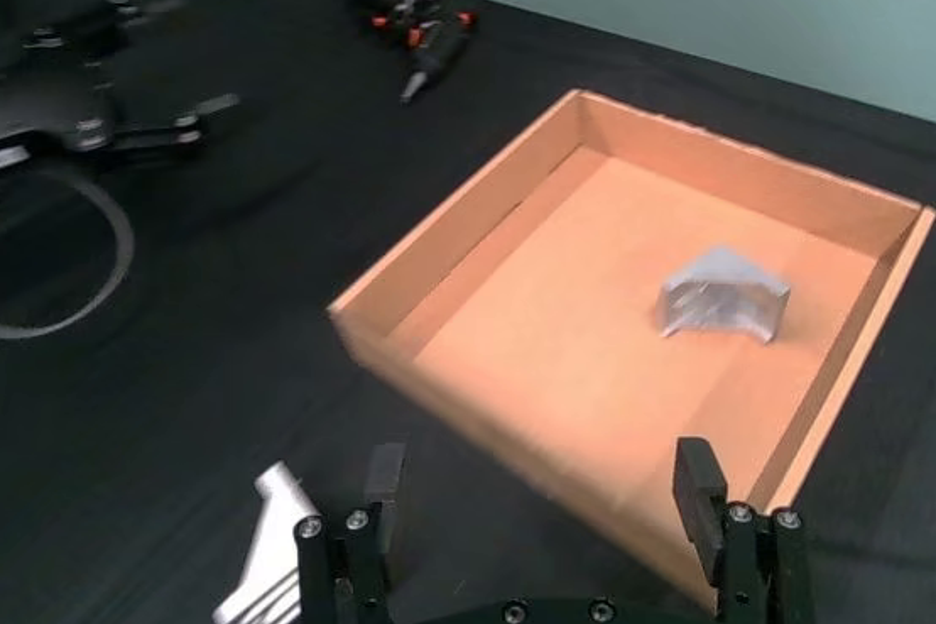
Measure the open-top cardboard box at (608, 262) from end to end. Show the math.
Real size ≈ 20.1 cm
Opposite edges: (478, 172), (833, 417)
Size in the image = √((833 - 478)² + (417 - 172)²) = 431 px
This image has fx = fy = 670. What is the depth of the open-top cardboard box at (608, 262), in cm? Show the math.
Distance from the camera = focal length × real size / size in the image = 670 × 20.1 / 431 = 31.2 cm
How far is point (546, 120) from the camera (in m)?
0.384
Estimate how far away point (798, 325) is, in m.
0.316
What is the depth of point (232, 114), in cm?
49.4
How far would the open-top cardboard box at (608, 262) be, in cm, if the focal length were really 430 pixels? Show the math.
Distance from the camera = focal length × real size / size in the image = 430 × 20.1 / 431 = 20.1 cm
